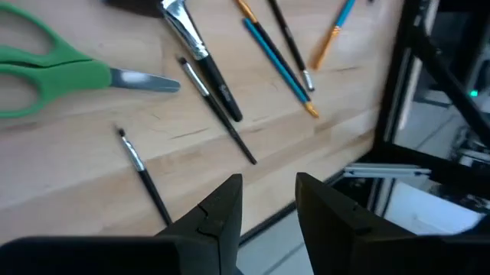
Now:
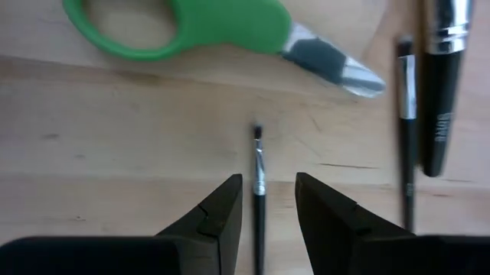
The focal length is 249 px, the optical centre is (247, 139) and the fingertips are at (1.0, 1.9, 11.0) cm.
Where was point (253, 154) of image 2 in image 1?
[125, 147]
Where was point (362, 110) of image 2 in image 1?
[179, 99]
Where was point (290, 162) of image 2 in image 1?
[152, 143]
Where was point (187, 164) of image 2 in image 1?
[82, 169]
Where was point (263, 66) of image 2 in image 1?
[105, 95]
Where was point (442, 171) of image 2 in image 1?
[242, 116]
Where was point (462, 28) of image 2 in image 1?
[201, 45]
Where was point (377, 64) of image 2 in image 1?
[174, 72]
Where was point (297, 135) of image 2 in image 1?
[147, 126]
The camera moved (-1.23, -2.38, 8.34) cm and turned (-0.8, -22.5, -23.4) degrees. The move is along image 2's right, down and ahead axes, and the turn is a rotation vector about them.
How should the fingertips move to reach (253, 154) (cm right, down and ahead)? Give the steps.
In image 1: (125, 147)
Lens distortion: small
Corrected for the turn = (125, 147) rotated by (0.8, 22.5, 23.4) degrees = (236, 117)
Parallax in y = 117 - 154 = -37 px
Pixels from centre = 117 - 139 = -22 px
Depth = (focal length * move down - pixels from centre * move ahead) / parallax = (249 * (-2.38) - (-22) * 8.34) / (-37) = (-592.62 - (-183.48)) / (-37) = -409.14 / (-37) = 11.1 cm
Right of the camera = (x - centre x) * depth / focal length = (253 - 247) * 11.1 / 249 = 0.3 cm
Down from the camera = (y - centre y) * depth / focal length = (154 - 139) * 11.1 / 249 = 0.7 cm
From the fingertips = (right, down, depth) - fingertips = (0.3, 0.7, 11.1) - (1.0, 1.9, 11.0) = (-0.7, -1.2, 0.1) cm
Is that point where the fingertips would close? maybe
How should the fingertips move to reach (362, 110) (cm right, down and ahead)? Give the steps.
In image 1: (179, 99)
Lens distortion: small
Corrected for the turn = (179, 99) rotated by (0.8, 22.5, 23.4) degrees = (298, 92)
Parallax in x = 298 - 362 = -64 px
Pixels from centre = 298 - 247 = 51 px
Depth = (focal length * move right - pixels from centre * move ahead) / parallax = (249 * (-1.23) - 51 * 8.34) / (-64) = (-306.27 - 425.34) / (-64) = -731.61 / (-64) = 11.4 cm
Right of the camera = (x - centre x) * depth / focal length = (362 - 247) * 11.4 / 249 = 5.3 cm
Down from the camera = (y - centre y) * depth / focal length = (110 - 139) * 11.4 / 249 = -1.3 cm
From the fingertips = (right, down, depth) - fingertips = (5.3, -1.3, 11.4) - (1.0, 1.9, 11.0) = (4.3, -3.2, 0.4) cm
Is that point where the fingertips would close? no
